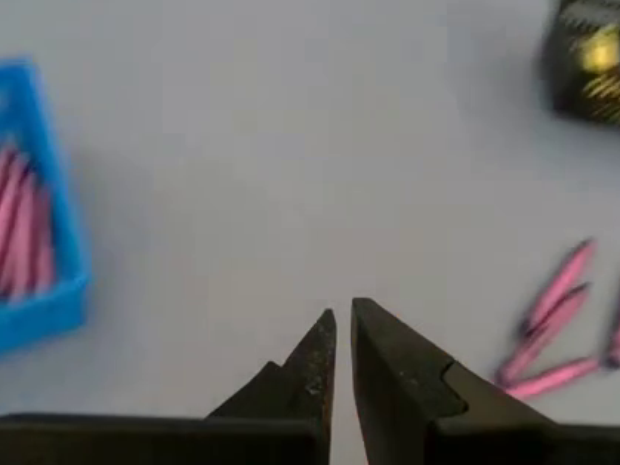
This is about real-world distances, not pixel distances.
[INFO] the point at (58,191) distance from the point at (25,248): 4 centimeters
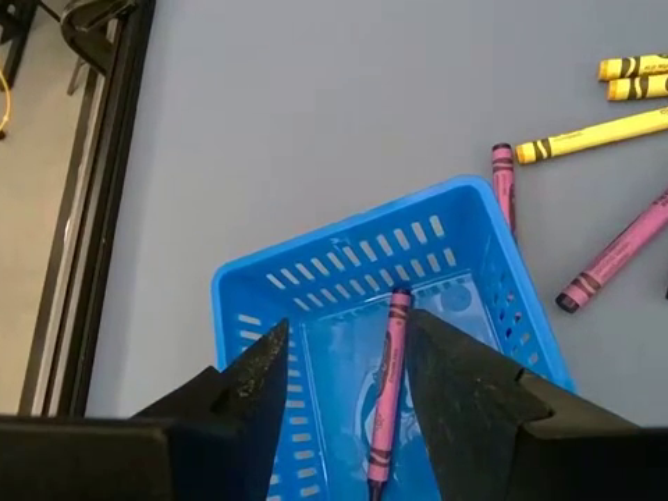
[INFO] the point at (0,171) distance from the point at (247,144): 221 centimeters
